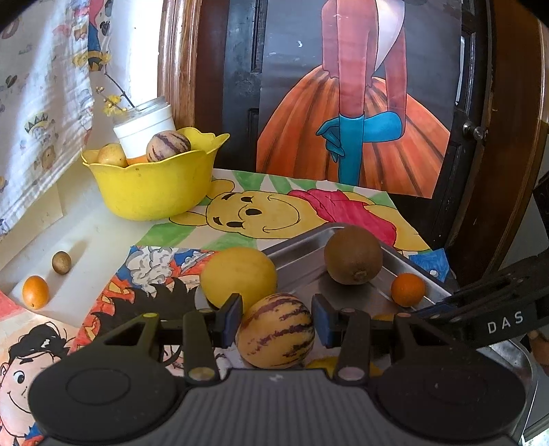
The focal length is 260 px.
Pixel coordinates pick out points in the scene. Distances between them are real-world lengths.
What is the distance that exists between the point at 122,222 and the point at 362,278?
31.8 centimetres

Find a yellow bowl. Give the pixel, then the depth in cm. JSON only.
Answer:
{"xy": [150, 191], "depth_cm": 27.5}

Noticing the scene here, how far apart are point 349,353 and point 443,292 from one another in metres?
0.202

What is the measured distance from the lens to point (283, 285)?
0.788 feet

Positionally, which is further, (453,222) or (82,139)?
(453,222)

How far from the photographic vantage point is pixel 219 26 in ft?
1.543

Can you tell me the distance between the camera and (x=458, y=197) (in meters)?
0.744

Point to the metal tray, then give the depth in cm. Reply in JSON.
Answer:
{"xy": [300, 239], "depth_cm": 28.0}

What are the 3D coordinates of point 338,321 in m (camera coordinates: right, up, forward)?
(0.028, -0.038, 0.108)

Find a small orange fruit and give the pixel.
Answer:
(34,292)

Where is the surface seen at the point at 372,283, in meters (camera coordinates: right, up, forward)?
(0.097, -0.047, 0.242)

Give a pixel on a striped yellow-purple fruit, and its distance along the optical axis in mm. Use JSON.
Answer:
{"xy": [274, 331], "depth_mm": 131}

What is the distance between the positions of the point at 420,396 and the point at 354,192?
0.441 meters

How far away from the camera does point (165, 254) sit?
10.26 inches

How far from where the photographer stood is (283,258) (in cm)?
26.4

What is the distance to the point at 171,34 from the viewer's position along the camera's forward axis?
1.051ft

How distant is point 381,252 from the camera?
22.7cm

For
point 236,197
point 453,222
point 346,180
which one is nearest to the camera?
point 236,197

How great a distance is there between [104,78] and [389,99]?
0.681 metres

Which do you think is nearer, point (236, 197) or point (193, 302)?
point (193, 302)

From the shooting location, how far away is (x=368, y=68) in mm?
542
